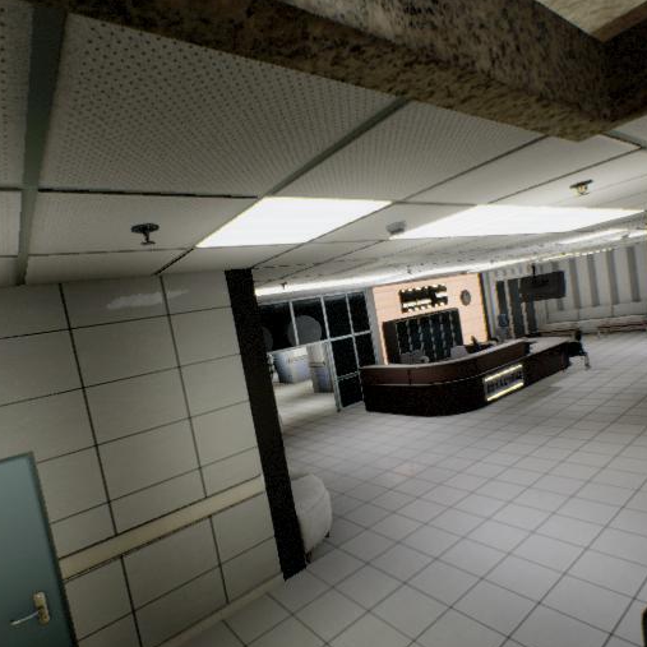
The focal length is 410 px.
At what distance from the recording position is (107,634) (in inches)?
119

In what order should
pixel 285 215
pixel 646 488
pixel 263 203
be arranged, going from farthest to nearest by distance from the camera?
pixel 646 488
pixel 285 215
pixel 263 203

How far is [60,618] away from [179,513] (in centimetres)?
109

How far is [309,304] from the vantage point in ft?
36.4

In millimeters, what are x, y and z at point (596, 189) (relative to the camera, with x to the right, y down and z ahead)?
(2217, -1077, 3637)

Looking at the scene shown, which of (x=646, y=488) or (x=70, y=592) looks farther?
(x=646, y=488)

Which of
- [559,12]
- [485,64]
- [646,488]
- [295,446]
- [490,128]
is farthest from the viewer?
[295,446]

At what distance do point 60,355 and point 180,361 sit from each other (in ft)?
3.20

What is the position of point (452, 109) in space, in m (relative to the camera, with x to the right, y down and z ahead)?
(0.38, -0.64, 1.33)

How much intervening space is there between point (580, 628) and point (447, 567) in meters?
1.16

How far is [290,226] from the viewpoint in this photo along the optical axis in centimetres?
278

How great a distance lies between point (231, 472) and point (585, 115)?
12.1 ft

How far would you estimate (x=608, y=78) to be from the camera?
176 cm

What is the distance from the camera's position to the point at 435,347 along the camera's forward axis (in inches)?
528

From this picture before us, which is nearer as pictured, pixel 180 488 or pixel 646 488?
pixel 180 488

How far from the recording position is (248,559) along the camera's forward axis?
3883 mm

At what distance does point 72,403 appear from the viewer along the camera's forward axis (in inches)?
122

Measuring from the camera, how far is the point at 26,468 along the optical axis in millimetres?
2675

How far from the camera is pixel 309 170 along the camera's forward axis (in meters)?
1.84

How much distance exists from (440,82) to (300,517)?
4.22 m

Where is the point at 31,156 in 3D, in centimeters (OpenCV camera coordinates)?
(-92, -52, 125)

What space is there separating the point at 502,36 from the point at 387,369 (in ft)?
29.8

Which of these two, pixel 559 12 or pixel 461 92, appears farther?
pixel 559 12
